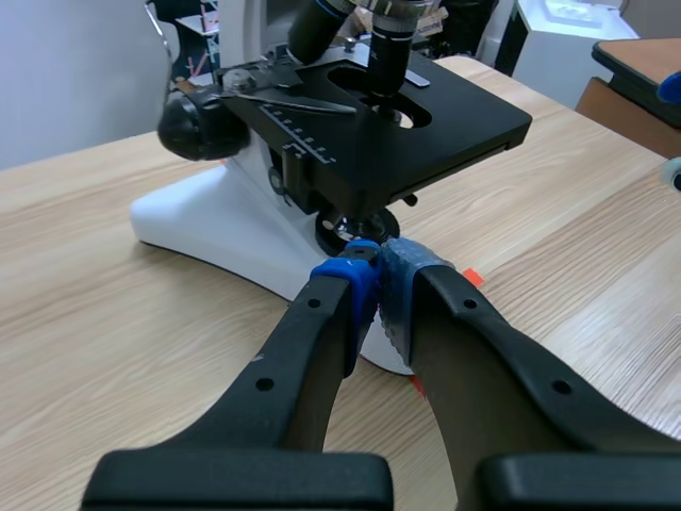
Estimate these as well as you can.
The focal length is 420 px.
Camera distance of the surface at 572,86? In this image, the depth of the surface at 572,86 is roughly 150.5 cm.
Quick one: the lens at pixel 388,47 or the surface at 408,219, which is farther out from the camera? Of the pair the surface at 408,219 and the lens at pixel 388,47, the one farther out is the surface at 408,219.
What's the camera's distance to the surface at 444,401? The depth of the surface at 444,401 is 10.0 cm.
The surface at 519,47 and the surface at 20,462: which of them is farther from the lens? Looking at the surface at 519,47 and the surface at 20,462, the one further back is the surface at 519,47.
The surface at 93,51 and the surface at 563,136: which of them is farther from the lens? Comparing how far the surface at 93,51 and the surface at 563,136 are from the camera, the farther is the surface at 93,51.
Report the point-to-point distance between the lens at pixel 388,47 and the surface at 408,219. distance from the lens at pixel 388,47 to the surface at 408,219 is roughly 25.2 cm
Find the distance between the surface at 572,86 and the surface at 563,136. In the real scene, the surface at 572,86 and the surface at 563,136 are separated by 113.5 cm, point to point.
